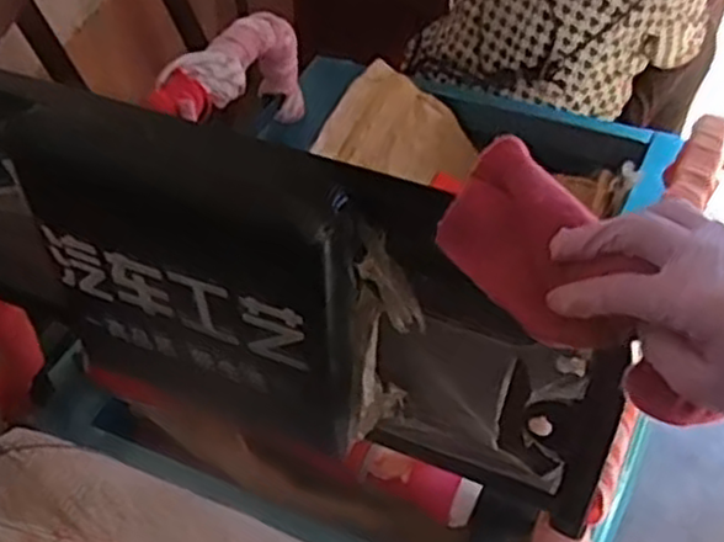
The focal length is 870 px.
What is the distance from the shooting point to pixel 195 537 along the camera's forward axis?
2.601 ft

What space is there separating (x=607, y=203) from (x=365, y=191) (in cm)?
79.2

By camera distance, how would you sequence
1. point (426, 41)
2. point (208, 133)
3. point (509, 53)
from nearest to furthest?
point (208, 133), point (509, 53), point (426, 41)

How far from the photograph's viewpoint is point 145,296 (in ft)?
2.057

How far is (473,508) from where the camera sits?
82.7 cm

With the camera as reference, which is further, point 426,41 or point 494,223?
point 426,41

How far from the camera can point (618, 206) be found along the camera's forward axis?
4.102 feet

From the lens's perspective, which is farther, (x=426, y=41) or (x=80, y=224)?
(x=426, y=41)

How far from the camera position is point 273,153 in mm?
548

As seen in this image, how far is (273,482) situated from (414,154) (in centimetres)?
62.5

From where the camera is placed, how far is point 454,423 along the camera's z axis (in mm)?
625

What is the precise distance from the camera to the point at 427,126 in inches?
53.12

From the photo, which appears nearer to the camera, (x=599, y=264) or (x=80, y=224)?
(x=599, y=264)

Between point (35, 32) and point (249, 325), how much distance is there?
1.065 metres

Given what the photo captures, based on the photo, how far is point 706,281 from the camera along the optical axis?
41.6 centimetres

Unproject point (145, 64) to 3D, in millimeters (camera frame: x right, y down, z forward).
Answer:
(-471, -443, 1925)

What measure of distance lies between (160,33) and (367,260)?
4.995 ft

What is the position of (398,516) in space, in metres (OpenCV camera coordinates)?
(0.038, 0.255, 0.878)

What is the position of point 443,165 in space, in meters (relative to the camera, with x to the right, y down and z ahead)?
(0.126, -0.160, 1.375)

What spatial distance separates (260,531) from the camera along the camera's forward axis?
2.634 ft

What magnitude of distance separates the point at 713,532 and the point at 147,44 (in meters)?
1.484

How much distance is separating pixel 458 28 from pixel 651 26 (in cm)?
32.0

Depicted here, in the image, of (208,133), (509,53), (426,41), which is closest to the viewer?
(208,133)
